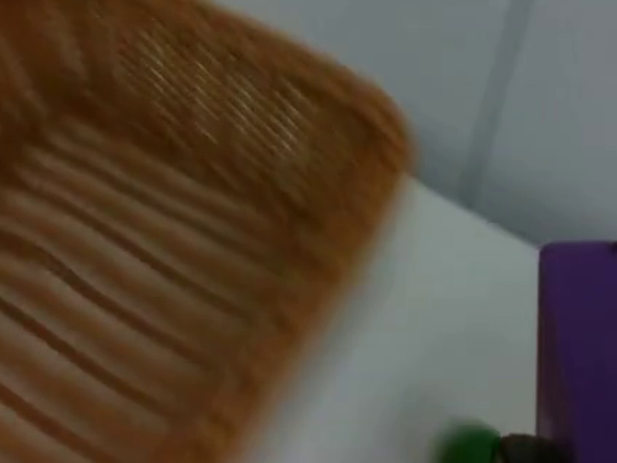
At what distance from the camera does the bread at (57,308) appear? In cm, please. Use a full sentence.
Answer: I'd need a view that shows the bread, and this one doesn't.
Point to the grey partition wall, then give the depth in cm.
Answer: (587,34), 50.3 centimeters
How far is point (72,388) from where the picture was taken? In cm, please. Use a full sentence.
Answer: Point (72,388) has a depth from the camera of 50.3 centimeters.
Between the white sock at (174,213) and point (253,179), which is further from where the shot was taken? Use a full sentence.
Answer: I'd need a view that shows the white sock, and this one doesn't.
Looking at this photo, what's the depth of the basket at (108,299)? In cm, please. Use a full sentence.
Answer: Looking through the camera, the basket at (108,299) is about 54.0 centimeters away.
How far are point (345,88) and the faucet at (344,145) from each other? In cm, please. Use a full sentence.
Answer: There isn't a faucet in this view.
